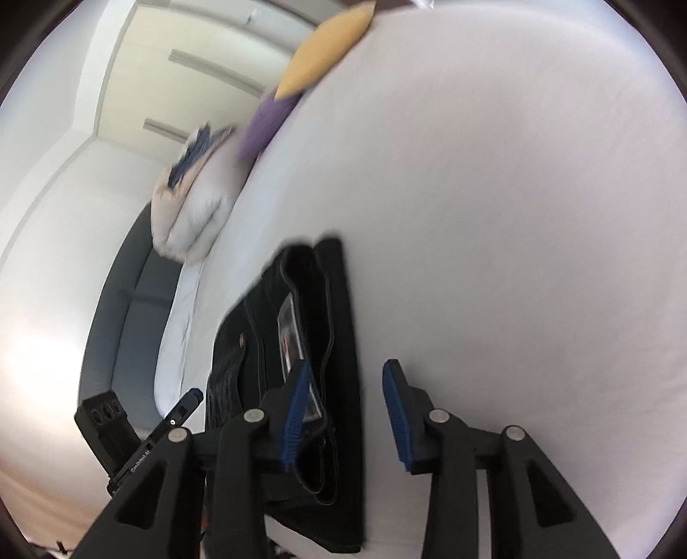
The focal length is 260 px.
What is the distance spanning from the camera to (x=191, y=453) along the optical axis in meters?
0.062

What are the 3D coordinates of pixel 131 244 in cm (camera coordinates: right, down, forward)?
(-179.3, -48.0, 166.1)

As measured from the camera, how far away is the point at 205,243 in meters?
1.291

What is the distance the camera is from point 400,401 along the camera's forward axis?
91 millimetres

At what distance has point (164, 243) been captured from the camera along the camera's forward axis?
1259mm

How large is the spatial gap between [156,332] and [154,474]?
6.169ft

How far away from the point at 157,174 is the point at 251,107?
135.4 centimetres

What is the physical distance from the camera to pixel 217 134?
46.32 inches

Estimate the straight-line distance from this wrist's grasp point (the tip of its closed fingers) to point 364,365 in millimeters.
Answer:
41

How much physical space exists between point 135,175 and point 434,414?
11.309 feet

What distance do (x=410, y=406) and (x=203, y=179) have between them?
1341mm

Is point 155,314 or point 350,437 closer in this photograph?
point 350,437

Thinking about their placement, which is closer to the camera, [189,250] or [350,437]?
[350,437]

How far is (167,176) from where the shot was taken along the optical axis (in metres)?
1.013

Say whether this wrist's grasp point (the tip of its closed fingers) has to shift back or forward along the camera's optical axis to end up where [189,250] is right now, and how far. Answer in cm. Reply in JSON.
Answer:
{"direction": "forward", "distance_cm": 120.9}

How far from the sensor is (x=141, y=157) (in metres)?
2.195

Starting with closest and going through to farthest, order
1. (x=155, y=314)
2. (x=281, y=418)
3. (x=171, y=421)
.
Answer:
1. (x=281, y=418)
2. (x=171, y=421)
3. (x=155, y=314)

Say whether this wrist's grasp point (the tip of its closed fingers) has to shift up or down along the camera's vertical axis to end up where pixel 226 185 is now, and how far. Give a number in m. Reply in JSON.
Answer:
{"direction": "up", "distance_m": 0.577}

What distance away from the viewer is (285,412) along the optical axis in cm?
8.3

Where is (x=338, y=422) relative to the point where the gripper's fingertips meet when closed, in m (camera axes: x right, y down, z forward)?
(-0.004, 0.035, 0.016)

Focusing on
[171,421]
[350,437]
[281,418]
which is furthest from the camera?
[171,421]

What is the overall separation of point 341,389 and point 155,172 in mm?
3436

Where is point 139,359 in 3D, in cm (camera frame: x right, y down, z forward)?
(-132.5, 37.8, 131.3)

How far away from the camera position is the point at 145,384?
4.097 ft

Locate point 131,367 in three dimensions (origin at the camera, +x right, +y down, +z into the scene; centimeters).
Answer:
(-136.3, 42.8, 125.1)

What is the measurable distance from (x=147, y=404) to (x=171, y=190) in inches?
48.55

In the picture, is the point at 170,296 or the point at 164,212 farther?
the point at 170,296
